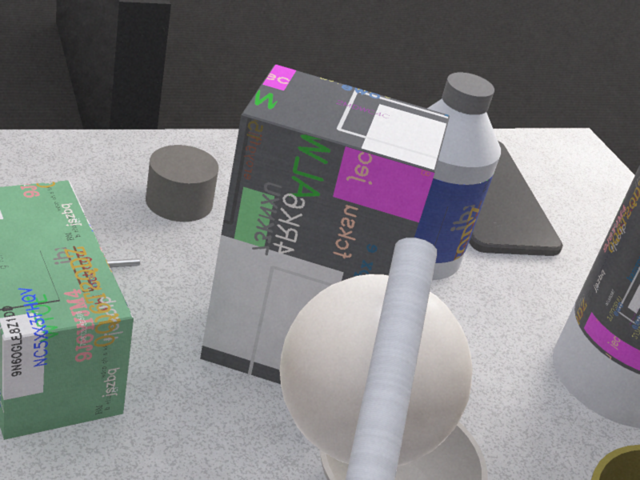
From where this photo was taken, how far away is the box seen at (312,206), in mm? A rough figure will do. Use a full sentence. The distance from the camera to the box seen at (312,206) is 472 millimeters.
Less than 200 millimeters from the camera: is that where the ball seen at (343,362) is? no
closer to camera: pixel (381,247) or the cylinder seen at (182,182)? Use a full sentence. Of pixel (381,247) and the cylinder seen at (182,182), the lower depth value goes to pixel (381,247).
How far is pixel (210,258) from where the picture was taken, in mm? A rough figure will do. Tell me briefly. Measured from the camera, pixel (210,258) is 622 millimeters away.
